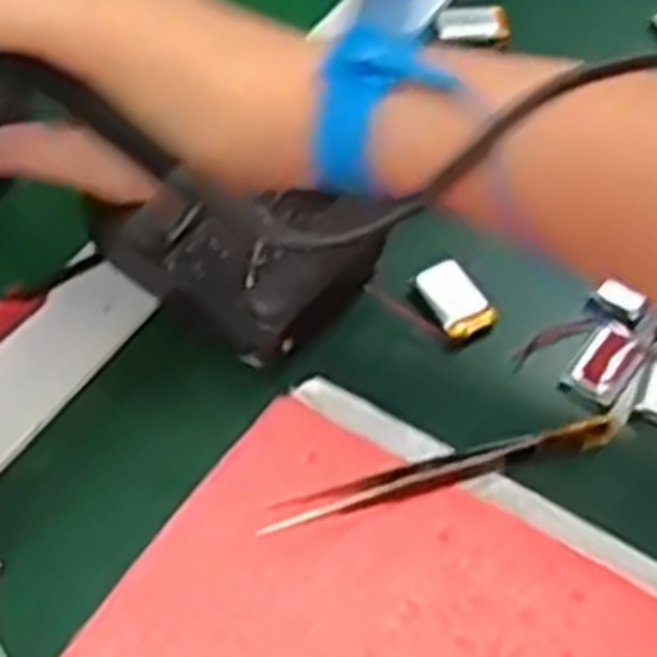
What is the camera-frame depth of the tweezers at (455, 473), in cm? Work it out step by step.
Edge pixels: (270, 523), (617, 432)
Physical size across the line of sight ≈ 11.5 cm
Size in pixels = √((617 − 270)² + (523 − 432)²) = 359 px
Focal length ≈ 1180 px
Depth = focal length × physical size / size in pixels = 1180 × 11.5 / 359 = 37.8 cm
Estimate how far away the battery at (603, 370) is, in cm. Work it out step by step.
Edge pixels: (630, 329), (580, 399)
Physical size across the line of sight ≈ 3.0 cm
Size in pixels = √((630 − 580)² + (399 − 329)²) = 86 px
Depth = focal length × physical size / size in pixels = 1180 × 3.0 / 86 = 41.2 cm
